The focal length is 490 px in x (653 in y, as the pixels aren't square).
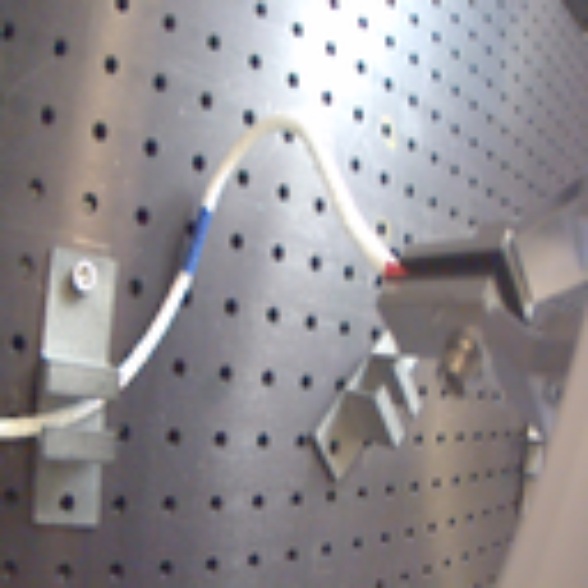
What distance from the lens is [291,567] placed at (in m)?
0.261

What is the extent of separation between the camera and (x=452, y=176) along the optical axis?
1.140 feet

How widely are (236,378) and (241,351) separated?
1.1cm

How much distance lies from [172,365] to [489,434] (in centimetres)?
27.6

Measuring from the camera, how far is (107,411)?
0.662 feet

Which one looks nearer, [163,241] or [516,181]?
[163,241]

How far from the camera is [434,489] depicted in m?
0.334

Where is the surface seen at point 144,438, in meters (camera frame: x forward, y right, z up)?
(0.212, -0.071, -0.049)

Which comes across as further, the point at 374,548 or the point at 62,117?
the point at 374,548

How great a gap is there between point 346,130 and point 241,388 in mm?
131

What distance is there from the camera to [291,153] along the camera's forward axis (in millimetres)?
261

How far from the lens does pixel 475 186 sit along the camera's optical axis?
1.204ft

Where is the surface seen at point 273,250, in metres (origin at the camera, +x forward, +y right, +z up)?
(0.273, -0.014, 0.020)

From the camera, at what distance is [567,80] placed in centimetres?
49.5

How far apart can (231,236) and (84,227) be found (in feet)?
0.244

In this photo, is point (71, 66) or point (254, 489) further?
point (254, 489)

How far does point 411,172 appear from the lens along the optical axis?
12.55 inches

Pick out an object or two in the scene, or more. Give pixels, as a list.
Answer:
- thin white flexible cable (314, 149)
